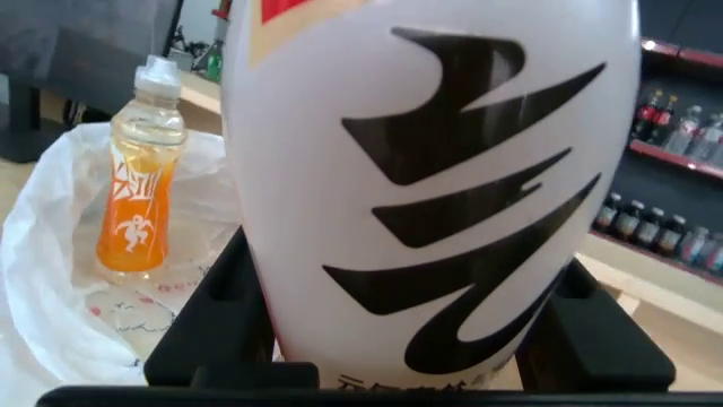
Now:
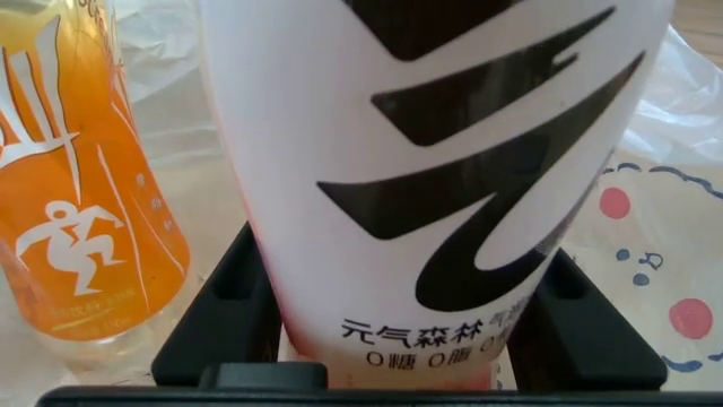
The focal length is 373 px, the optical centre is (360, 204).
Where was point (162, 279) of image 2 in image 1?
[155, 257]
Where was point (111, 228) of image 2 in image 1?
[149, 230]
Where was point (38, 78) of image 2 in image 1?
[154, 179]
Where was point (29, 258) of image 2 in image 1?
[119, 231]
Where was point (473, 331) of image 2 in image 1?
on the gripper
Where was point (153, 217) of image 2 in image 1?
[162, 231]
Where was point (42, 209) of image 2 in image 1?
[132, 216]
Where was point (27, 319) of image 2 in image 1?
[100, 255]
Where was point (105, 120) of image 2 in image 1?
[163, 193]
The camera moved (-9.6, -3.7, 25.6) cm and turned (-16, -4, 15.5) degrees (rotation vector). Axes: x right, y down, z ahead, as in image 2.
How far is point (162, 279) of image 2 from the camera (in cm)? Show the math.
In image 1: (155, 257)
Lens distortion: small
Corrected for the turn = (155, 257) rotated by (16, 4, -15.5) degrees = (198, 200)
Shift in y = 200 - 279 = -79 px
Pixels from centre = 200 - 204 = -4 px
Depth = (focal length * move down - pixels from centre * move ahead) / shift = (373 * (-3.7) - (-4) * 25.6) / (-79) = (-1380.1 - (-102.4)) / (-79) = -1277.7 / (-79) = 16.2 cm
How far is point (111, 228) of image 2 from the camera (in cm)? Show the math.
In image 1: (149, 230)
Lens distortion: small
Corrected for the turn = (149, 230) rotated by (16, 4, -15.5) degrees = (182, 178)
Shift in x = 182 - 111 = 71 px
Pixels from centre = 182 - 360 = -178 px
Depth = (focal length * move right - pixels from centre * move ahead) / shift = (373 * (-9.6) - (-178) * 25.6) / 71 = (-3580.8 - (-4556.8)) / 71 = 976 / 71 = 13.7 cm
